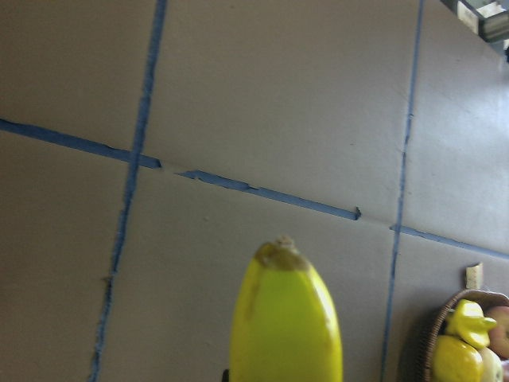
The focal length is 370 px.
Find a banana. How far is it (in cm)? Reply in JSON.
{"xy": [285, 340], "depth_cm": 15.6}
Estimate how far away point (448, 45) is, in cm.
64.0
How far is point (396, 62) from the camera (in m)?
0.557
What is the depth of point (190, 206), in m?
0.367
